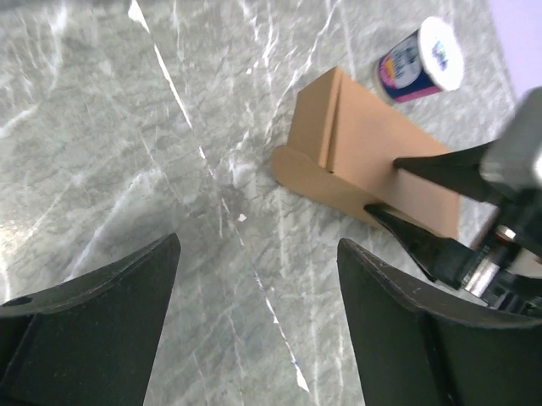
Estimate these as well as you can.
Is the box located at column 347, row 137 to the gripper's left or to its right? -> right
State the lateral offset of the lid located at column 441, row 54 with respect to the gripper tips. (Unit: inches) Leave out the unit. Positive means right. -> 6.7
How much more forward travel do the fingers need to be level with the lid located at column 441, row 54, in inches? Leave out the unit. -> 9.5
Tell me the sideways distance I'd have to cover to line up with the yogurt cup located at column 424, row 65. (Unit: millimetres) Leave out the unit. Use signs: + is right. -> 146
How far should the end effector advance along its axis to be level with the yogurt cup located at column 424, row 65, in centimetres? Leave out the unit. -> 21.3
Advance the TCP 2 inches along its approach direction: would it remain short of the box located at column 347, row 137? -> Yes.
